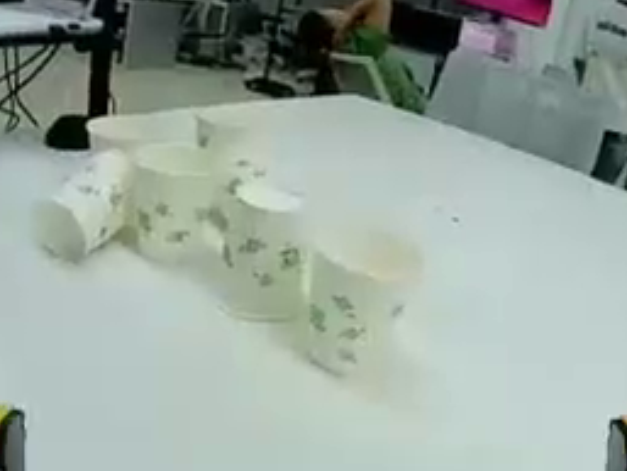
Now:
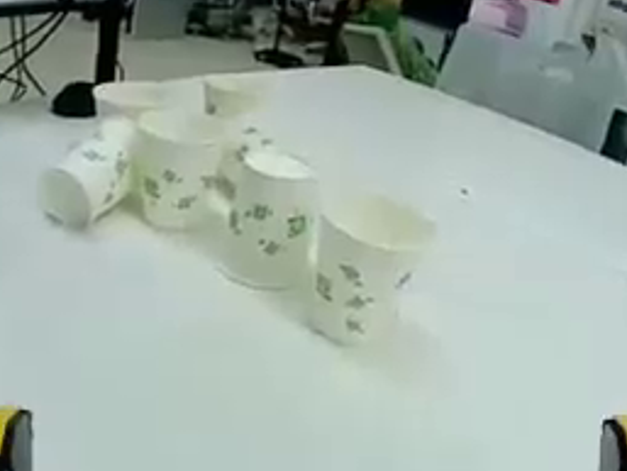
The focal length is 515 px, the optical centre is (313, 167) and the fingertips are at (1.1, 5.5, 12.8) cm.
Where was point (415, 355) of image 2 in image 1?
[410, 383]
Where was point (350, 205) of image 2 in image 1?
[342, 236]
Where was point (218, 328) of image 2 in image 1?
[212, 359]
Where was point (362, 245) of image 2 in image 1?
[354, 275]
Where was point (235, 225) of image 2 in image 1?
[228, 258]
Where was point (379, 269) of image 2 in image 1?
[372, 300]
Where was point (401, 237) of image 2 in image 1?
[393, 267]
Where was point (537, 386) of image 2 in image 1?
[532, 409]
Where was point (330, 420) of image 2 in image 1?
[325, 449]
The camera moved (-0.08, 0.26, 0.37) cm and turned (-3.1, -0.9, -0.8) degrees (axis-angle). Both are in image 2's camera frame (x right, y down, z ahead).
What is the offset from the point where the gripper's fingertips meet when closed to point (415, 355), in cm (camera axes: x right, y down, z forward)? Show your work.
Same point in image 1: (410, 383)
Lens distortion: too large to triangulate
Depth ~ 32.5 cm
Right of the camera ~ 6.9 cm
Down from the camera ~ 12.6 cm
Offset = (right, down, depth) - fingertips = (6.9, 12.6, 32.5) - (1.1, 5.5, 12.8) = (5.8, 7.1, 19.7) cm
Would the fingertips close on that exact spot? no
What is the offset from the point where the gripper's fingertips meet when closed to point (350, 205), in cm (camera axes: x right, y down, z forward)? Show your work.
Same point in image 1: (342, 236)
Lens distortion: small
With the camera's turn undone = (342, 236) rotated by (3.1, 0.9, 0.8) degrees = (349, 208)
Disparity in y = 208 - 205 = 3 px, too small to triangulate
Depth ~ 33.1 cm
Right of the camera = (x - centre x) * depth / focal length = (350 - 313) * 33.1 / 515 = 2.4 cm
Down from the camera = (y - centre y) * depth / focal length = (205 - 167) * 33.1 / 515 = 2.4 cm
Offset = (right, down, depth) - fingertips = (2.4, 2.4, 33.1) - (1.1, 5.5, 12.8) = (1.3, -3.1, 20.3) cm
Would the fingertips close on that exact spot? no
